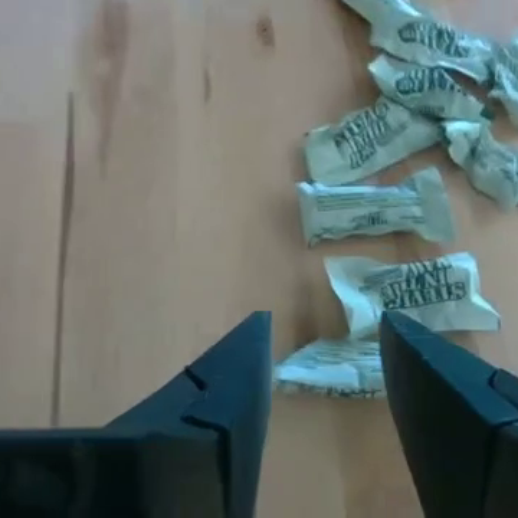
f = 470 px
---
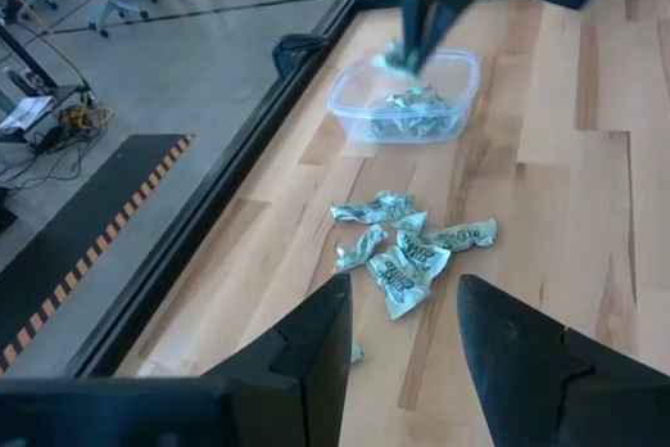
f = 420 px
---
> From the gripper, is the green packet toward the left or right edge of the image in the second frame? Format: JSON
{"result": "right"}
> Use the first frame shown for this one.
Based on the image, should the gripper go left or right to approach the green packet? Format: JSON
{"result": "right"}
